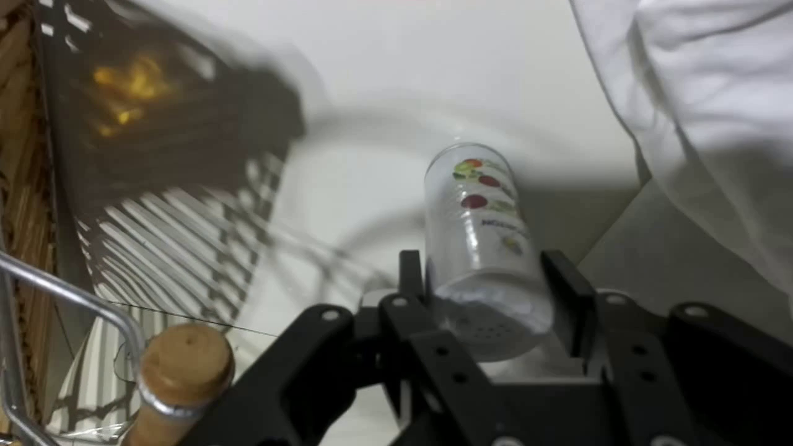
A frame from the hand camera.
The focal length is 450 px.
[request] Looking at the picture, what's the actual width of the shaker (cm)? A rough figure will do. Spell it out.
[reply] four centimetres
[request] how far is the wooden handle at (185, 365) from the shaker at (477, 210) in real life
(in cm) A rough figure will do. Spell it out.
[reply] ten centimetres
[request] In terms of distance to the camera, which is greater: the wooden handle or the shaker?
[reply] the shaker
